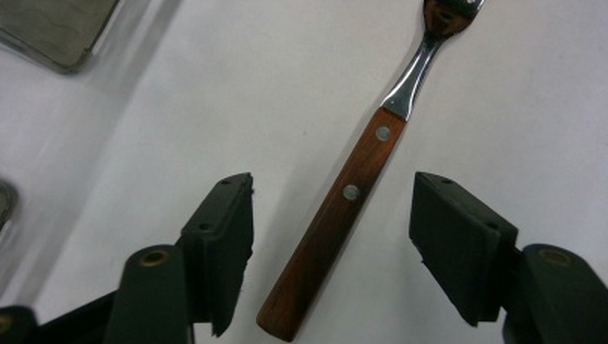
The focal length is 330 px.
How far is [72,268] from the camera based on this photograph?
5.21 inches

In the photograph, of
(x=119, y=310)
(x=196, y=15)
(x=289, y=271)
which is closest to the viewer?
(x=119, y=310)

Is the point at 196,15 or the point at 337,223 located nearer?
the point at 337,223

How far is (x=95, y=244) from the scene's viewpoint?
13.4 centimetres

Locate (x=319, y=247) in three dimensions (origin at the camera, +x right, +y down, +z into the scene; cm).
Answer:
(0.6, 2.9, 12.5)

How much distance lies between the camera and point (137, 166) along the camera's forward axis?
0.452 feet

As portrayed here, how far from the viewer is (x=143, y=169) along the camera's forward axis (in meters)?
0.138

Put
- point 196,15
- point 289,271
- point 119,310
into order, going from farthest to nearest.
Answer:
1. point 196,15
2. point 289,271
3. point 119,310

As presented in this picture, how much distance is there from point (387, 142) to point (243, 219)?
0.225 feet

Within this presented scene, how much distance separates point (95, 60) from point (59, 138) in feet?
0.123

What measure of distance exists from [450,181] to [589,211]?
8.8cm

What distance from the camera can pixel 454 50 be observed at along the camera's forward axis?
144 mm

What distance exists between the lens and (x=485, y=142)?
0.454 feet

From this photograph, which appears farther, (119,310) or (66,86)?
(66,86)

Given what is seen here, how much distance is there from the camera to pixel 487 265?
6.9 cm

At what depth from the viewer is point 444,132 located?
0.456 feet

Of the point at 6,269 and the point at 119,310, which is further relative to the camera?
the point at 6,269

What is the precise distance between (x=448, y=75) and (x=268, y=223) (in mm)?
101

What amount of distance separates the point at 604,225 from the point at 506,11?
10.2 centimetres

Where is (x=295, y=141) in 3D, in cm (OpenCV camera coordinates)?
(-0.3, -1.3, 13.9)

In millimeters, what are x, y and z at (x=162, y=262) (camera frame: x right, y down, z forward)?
(-27, 18, 63)

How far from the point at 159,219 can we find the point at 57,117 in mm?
64

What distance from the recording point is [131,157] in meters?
0.138
